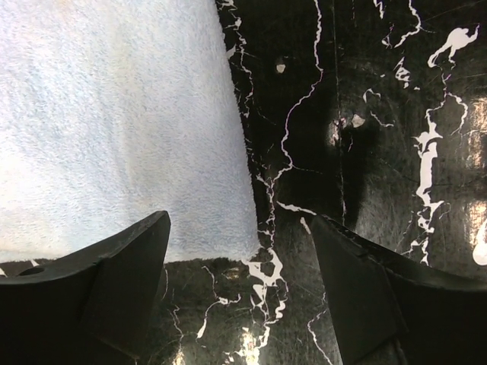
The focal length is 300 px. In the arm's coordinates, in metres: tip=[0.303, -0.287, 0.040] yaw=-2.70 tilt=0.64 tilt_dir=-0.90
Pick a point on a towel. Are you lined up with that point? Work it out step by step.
Towel: pixel (120, 125)
Going straight down, the gripper lands at: (244, 216)
Error right in the picture ≈ -0.075 m
Error up in the picture ≈ 0.045 m
Picture right, in the arm's axes = (cos(yaw), sin(yaw)) = (cos(-2.70), sin(-2.70)) = (-0.904, -0.427)
Picture up, in the arm's axes = (-sin(yaw), cos(yaw)) = (0.427, -0.904)
Move = error right * picture right + error up * picture up = -0.075 * (-0.904, -0.427) + 0.045 * (0.427, -0.904) = (0.087, -0.009) m
Goal = tip + move = (0.303, -0.287) + (0.087, -0.009) = (0.390, -0.296) m
Distance to move = sqrt(0.087^2 + (-0.009)^2) = 0.087 m
Lined up (within 0.02 m)? 0.087 >= 0.02, so no
